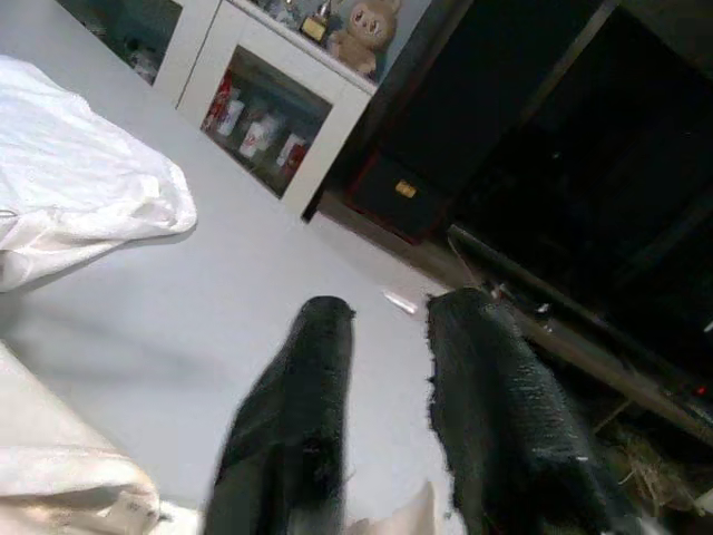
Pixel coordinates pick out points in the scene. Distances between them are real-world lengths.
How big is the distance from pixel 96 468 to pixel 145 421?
0.037m

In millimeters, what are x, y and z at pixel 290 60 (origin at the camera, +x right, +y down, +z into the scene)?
(-149, -454, 1010)

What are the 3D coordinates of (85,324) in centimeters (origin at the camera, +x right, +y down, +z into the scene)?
(-16.8, 3.8, 27.8)

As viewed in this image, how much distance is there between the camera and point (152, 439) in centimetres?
23.7

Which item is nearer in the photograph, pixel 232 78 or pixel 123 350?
pixel 123 350

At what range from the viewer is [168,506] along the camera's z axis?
212 millimetres

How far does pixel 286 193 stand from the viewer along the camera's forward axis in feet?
3.693

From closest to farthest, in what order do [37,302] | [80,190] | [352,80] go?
[37,302] < [80,190] < [352,80]

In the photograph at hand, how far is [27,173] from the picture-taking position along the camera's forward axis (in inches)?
14.50

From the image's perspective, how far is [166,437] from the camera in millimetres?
243

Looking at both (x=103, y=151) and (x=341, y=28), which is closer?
(x=103, y=151)

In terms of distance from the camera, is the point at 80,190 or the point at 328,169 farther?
the point at 328,169

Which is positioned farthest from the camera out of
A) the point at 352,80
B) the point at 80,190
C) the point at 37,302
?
the point at 352,80

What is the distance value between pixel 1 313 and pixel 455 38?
1.020 metres

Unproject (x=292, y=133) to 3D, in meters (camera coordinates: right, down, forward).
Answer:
(-0.159, -0.322, 1.122)

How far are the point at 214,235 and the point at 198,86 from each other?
72.2 centimetres

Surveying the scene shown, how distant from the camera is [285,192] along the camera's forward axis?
112.4cm

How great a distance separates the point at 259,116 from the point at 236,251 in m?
0.744

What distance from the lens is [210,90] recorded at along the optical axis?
3.417 ft

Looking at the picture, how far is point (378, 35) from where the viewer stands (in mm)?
1260

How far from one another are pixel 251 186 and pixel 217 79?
0.533 meters

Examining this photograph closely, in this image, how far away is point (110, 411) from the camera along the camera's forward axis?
23.8 centimetres

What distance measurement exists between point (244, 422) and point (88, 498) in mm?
182
